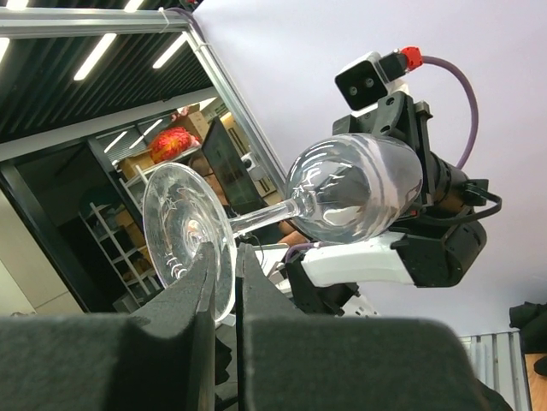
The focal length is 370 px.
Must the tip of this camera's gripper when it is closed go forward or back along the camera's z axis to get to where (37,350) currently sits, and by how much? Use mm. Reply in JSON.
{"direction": "back", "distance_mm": 118}

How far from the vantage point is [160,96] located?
4.76 m

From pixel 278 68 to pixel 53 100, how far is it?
337.8cm

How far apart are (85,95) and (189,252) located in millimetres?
4107

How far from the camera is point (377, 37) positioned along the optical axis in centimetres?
66.7

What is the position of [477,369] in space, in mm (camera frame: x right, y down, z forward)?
(391, 315, 736)

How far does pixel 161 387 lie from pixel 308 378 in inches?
1.02

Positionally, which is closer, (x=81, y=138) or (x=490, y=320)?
(x=490, y=320)

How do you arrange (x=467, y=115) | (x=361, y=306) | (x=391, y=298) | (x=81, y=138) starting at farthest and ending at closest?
(x=81, y=138)
(x=391, y=298)
(x=467, y=115)
(x=361, y=306)

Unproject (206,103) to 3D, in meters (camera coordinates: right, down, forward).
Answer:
(-0.973, -1.472, 5.228)

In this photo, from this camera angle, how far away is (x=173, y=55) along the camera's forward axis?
405.3cm

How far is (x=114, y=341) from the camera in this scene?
32 millimetres

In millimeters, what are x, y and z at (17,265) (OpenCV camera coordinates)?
(-2801, 660, 3800)

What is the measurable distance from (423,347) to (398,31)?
0.72m

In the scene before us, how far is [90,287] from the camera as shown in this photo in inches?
149.77

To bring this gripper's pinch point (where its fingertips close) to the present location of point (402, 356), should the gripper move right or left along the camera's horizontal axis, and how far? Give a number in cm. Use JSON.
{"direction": "right", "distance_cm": 2.8}

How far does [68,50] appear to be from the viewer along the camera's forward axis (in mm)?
2783

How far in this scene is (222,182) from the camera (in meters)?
0.91

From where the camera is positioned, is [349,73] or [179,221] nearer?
[179,221]

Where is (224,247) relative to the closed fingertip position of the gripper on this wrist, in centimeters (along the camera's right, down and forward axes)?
(-0.2, -0.3, -0.9)

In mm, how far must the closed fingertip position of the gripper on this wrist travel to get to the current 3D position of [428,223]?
286

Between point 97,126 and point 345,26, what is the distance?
418.4 centimetres

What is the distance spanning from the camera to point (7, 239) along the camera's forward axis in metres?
3.72

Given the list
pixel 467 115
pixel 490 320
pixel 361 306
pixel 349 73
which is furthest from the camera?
pixel 490 320

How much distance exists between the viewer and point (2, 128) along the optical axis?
3.20 m

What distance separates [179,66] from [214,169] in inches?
154.42

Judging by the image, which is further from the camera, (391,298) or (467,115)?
(391,298)
